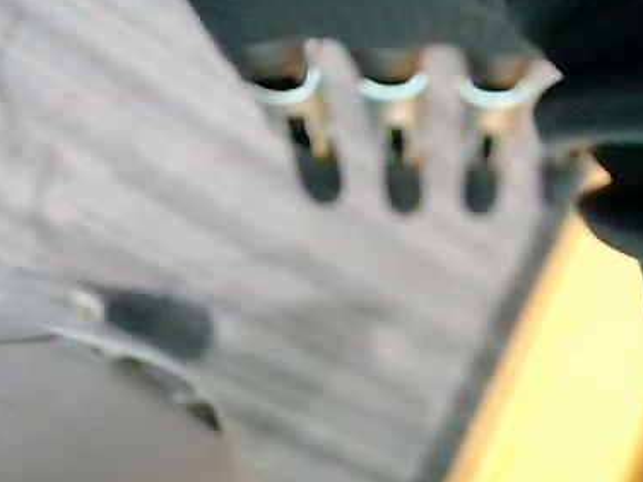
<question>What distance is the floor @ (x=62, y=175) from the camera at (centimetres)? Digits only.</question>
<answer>58</answer>
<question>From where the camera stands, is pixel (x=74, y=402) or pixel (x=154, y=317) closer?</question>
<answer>pixel (x=74, y=402)</answer>
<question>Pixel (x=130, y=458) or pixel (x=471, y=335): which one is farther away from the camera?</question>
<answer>pixel (x=471, y=335)</answer>
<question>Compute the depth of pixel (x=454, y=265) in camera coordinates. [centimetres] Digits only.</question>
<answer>66</answer>
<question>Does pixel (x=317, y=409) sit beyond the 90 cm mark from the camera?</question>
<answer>no</answer>
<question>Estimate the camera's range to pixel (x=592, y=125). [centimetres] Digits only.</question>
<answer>6</answer>
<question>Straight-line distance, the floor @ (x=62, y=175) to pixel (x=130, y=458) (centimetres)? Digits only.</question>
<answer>48</answer>
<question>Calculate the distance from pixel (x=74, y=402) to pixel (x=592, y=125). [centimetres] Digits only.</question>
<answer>17</answer>
